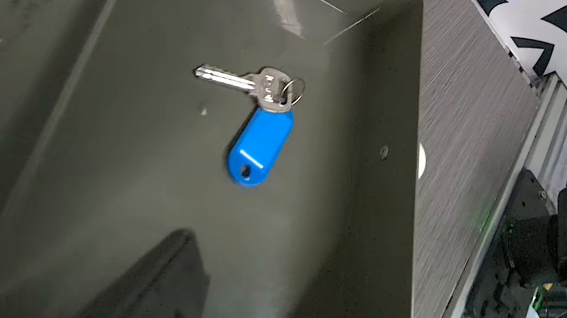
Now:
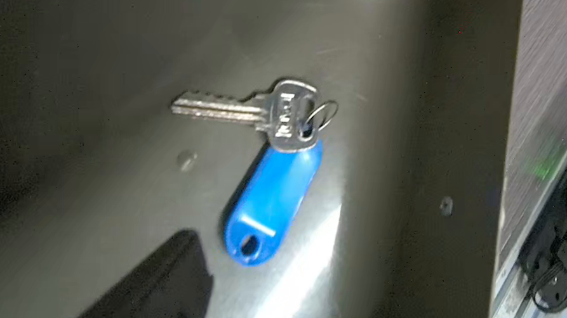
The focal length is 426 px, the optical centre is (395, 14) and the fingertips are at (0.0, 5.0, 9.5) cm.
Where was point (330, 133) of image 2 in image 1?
[299, 109]
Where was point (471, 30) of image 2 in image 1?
[390, 45]
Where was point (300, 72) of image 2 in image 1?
[278, 64]
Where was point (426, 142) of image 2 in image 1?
[368, 122]
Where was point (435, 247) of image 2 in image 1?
[378, 185]
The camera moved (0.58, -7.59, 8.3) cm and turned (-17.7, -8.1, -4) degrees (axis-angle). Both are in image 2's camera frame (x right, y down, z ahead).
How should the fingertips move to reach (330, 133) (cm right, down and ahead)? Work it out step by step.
Same point in image 1: (299, 109)
Lens distortion: small
With the camera's turn undone = (299, 109) rotated by (17.7, 8.1, 4) degrees = (361, -30)
Shift in y = -30 − 133 = -163 px
Pixels from centre = -30 − 14 = -44 px
Depth = (focal length × move down − pixels from centre × move ahead) ÷ shift = (426 × (-7.59) − (-44) × 8.3) ÷ (-163) = (-3233.34 − (-365.2)) ÷ (-163) = -2868.14 ÷ (-163) = 17.6 cm
Right of the camera ≈ -2.7 cm
Down from the camera ≈ 4.6 cm
Offset = (right, down, depth) − fingertips = (-2.7, 4.6, 17.6) − (0.0, 5.0, 9.5) = (-2.7, -0.4, 8.1) cm
Is that point where the fingertips would close? no
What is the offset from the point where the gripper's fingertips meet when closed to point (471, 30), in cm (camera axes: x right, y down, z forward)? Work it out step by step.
Same point in image 1: (390, 45)
Lens distortion: small
With the camera's turn undone = (390, 45) rotated by (17.7, 8.1, 4) degrees = (454, -87)
Shift in y = -87 − 30 = -117 px
Pixels from centre = -87 − 14 = -101 px
Depth = (focal length × move down − pixels from centre × move ahead) ÷ shift = (426 × (-7.59) − (-101) × 8.3) ÷ (-117) = (-3233.34 − (-838.3)) ÷ (-117) = -2395.04 ÷ (-117) = 20.5 cm
Right of the camera = (x − centre x) × depth ÷ focal length = (471 − 395) × 20.5 ÷ 426 = 3.7 cm
Down from the camera = (y − centre y) × depth ÷ focal length = (30 − 14) × 20.5 ÷ 426 = 0.8 cm
Offset = (right, down, depth) − fingertips = (3.7, 0.8, 20.5) − (0.0, 5.0, 9.5) = (3.7, -4.2, 11.0) cm
Is that point where the fingertips would close? no
